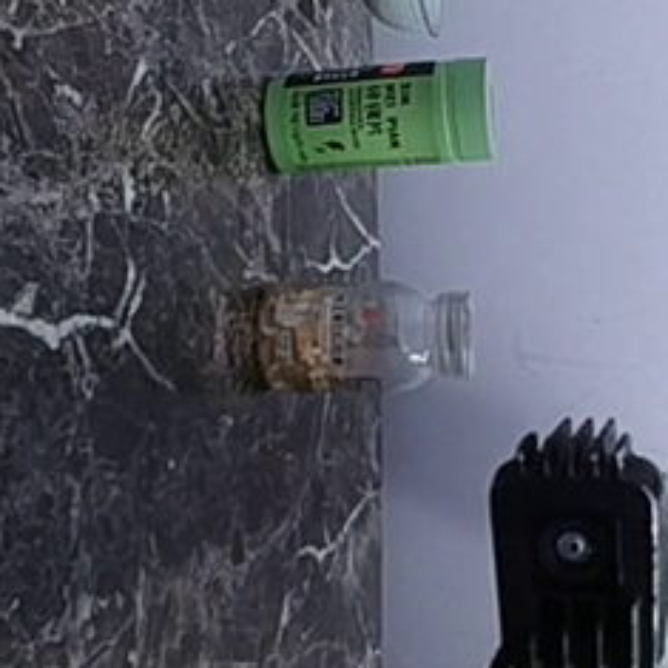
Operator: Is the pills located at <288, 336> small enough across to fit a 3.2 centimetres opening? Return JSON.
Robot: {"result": false}
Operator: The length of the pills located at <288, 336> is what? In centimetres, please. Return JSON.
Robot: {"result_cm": 9.8}
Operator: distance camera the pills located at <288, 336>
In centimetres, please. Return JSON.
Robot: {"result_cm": 43.5}
